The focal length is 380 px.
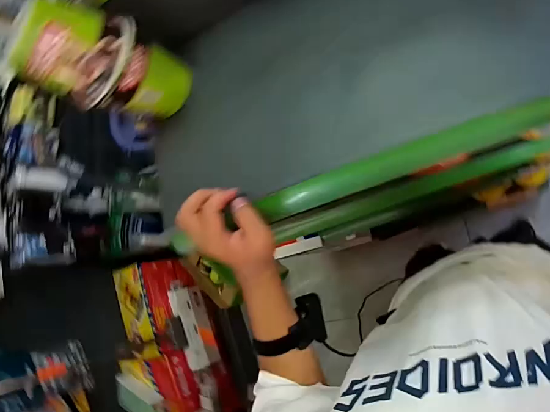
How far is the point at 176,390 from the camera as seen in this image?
4.532 feet

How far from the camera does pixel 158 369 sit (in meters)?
1.407

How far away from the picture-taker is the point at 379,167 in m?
0.401

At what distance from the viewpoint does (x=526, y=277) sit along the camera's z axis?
38.5 cm

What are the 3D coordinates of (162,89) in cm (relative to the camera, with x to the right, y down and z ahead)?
(-15.7, -14.9, 47.1)

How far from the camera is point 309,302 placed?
1.708 ft

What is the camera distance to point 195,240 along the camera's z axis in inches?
17.11

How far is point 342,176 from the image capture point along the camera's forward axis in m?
0.415

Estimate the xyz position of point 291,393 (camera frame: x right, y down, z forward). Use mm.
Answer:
(8, 226, 419)

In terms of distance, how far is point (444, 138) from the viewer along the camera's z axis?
370mm

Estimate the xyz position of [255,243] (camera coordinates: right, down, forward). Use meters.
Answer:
(-0.023, 0.042, 0.431)

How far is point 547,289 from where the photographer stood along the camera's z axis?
0.347 meters
